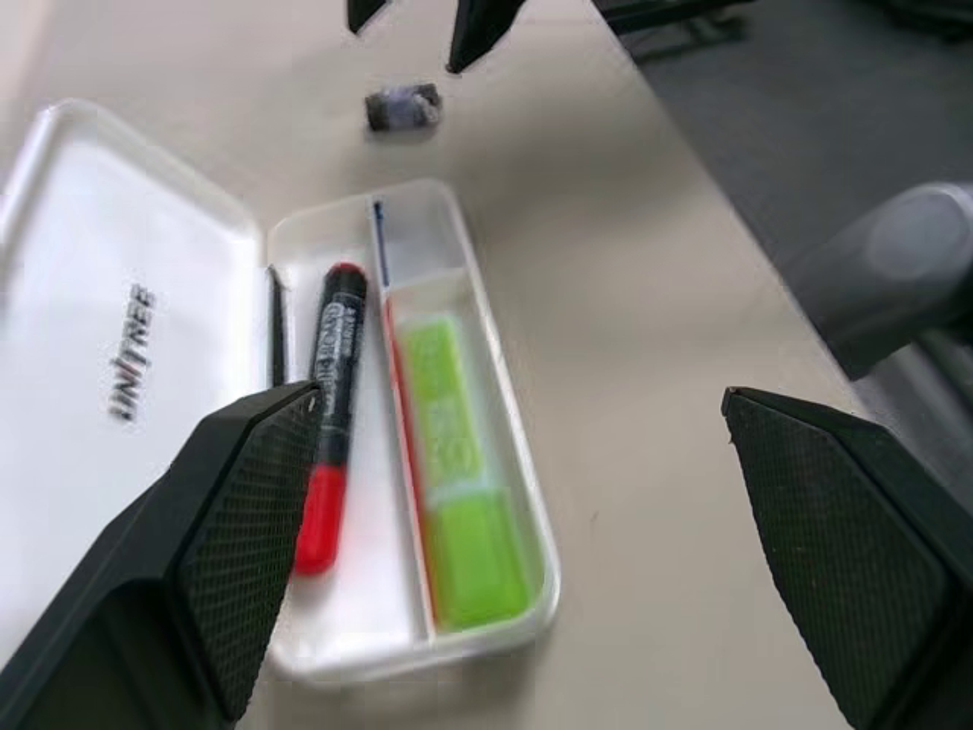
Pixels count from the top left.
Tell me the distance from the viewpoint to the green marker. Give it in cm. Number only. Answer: 18.1
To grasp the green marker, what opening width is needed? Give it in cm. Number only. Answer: 2.5
